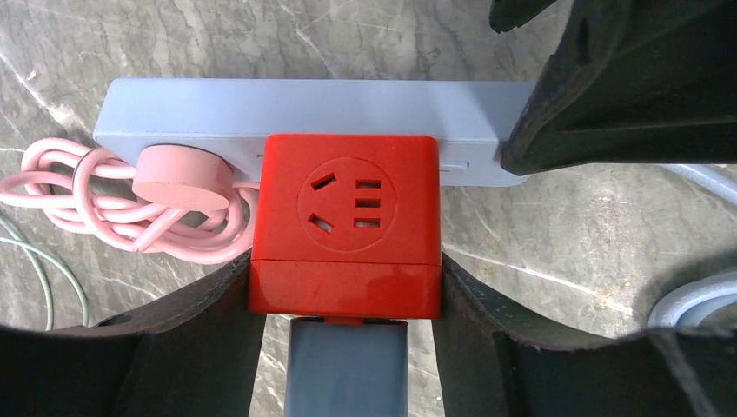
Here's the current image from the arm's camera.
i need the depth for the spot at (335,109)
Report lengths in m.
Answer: About 0.136 m.
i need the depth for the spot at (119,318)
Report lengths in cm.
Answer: About 7.8 cm.
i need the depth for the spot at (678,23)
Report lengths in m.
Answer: Around 0.059 m.
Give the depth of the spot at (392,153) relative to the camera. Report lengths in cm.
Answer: 12.1 cm from the camera.
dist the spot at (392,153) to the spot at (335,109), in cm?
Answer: My estimate is 3.1 cm.
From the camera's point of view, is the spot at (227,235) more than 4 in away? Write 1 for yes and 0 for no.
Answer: 1
